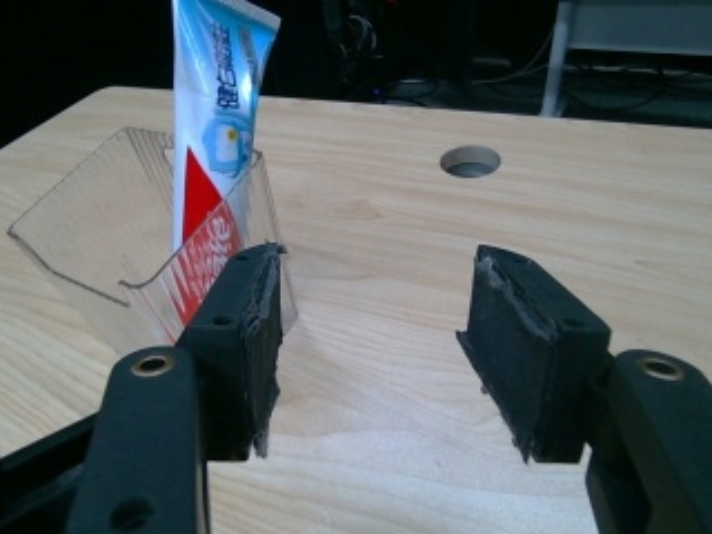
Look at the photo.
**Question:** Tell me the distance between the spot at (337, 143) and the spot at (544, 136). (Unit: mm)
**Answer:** Approx. 184 millimetres

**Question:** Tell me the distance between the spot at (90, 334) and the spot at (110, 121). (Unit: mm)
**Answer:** Approx. 364 millimetres

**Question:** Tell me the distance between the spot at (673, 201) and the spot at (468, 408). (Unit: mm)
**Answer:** Approx. 221 millimetres

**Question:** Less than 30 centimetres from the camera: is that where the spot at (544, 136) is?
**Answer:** No

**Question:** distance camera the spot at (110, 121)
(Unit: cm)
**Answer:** Approx. 58.0 centimetres

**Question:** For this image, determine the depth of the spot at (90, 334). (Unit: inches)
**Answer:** Approx. 12.7 inches

